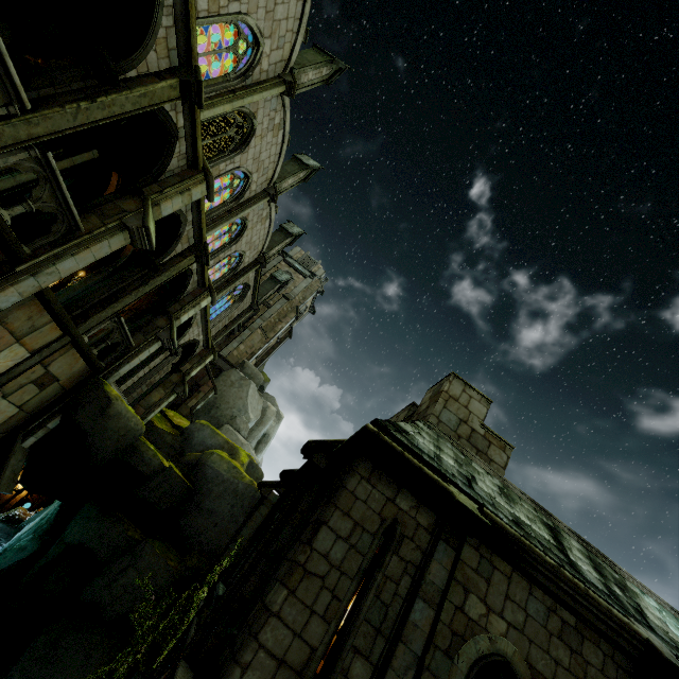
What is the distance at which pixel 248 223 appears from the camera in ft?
69.3

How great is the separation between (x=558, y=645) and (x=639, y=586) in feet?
13.2

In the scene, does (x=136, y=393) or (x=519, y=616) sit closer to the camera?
(x=519, y=616)

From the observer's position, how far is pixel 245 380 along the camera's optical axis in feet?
93.9

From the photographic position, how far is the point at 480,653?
488 centimetres

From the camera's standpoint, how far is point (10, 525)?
905 inches

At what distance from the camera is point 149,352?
45.5 ft

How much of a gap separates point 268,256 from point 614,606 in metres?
25.4

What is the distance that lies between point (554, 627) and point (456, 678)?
1.90 m

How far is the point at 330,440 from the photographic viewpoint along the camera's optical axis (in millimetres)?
7738

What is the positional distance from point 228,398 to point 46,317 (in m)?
18.9

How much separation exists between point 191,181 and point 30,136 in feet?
14.2

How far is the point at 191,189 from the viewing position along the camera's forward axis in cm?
1042

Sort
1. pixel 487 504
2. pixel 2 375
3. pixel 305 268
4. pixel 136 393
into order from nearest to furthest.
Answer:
pixel 487 504 < pixel 2 375 < pixel 136 393 < pixel 305 268

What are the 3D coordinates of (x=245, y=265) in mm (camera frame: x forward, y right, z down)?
(24547, -6789, -5331)

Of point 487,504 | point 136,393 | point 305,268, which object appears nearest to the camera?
point 487,504

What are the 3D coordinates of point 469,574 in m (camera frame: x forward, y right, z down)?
(5.37, 2.06, 3.72)

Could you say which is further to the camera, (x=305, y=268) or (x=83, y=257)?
(x=305, y=268)

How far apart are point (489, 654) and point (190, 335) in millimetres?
17183

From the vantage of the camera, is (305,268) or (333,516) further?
(305,268)

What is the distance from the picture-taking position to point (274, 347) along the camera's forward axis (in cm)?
3794

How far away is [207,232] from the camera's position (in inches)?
690

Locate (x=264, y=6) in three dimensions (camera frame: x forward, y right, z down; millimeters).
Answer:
(12516, -2757, -12261)
